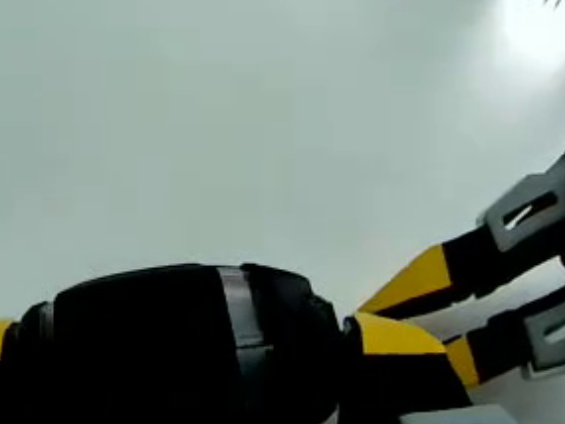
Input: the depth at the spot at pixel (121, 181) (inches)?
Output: Approximately 7.3 inches.
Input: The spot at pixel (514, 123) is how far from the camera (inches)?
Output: Approximately 14.6 inches.
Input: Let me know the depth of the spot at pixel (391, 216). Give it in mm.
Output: Approximately 238 millimetres.
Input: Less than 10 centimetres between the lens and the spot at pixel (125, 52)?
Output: No.
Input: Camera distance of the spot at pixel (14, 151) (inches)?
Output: Approximately 6.7 inches.
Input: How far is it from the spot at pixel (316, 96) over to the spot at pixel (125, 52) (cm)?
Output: Approximately 12.8 centimetres.
